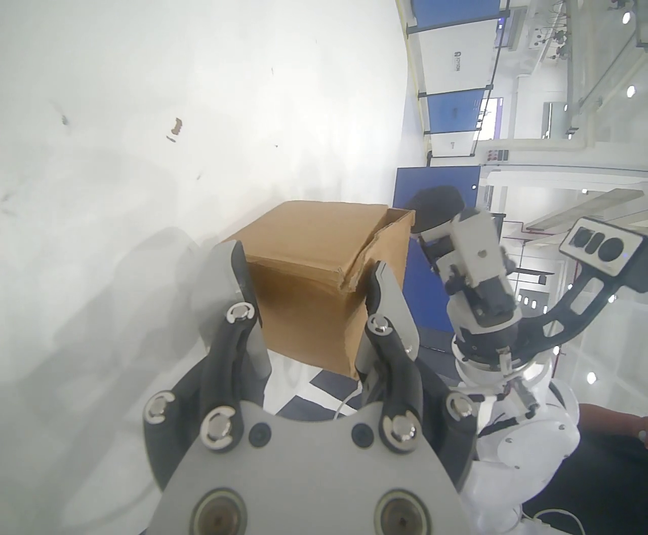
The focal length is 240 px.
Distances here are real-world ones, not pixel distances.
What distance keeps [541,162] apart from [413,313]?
639.1 centimetres

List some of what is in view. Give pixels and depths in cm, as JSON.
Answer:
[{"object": "small brown scrap", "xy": [177, 125], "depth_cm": 11.1}]

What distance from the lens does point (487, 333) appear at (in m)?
0.19

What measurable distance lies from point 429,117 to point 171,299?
5.75 meters

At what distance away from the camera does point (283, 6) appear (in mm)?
160

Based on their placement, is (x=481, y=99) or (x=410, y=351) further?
(x=481, y=99)

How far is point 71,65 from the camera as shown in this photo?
72 mm

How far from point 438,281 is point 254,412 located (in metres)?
0.61

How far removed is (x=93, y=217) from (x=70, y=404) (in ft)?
0.24

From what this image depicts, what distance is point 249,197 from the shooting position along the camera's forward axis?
158 millimetres

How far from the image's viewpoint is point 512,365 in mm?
194

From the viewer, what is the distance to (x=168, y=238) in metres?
0.11

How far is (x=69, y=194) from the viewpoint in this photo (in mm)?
79

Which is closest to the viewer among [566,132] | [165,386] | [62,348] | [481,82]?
[62,348]

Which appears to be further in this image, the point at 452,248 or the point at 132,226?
the point at 452,248

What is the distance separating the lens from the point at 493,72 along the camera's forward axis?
3279mm

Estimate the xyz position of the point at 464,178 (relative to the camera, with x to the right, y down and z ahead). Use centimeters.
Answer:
(35.8, -21.2, 56.7)

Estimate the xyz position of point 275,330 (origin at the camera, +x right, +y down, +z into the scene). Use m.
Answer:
(-0.024, 0.038, 0.145)
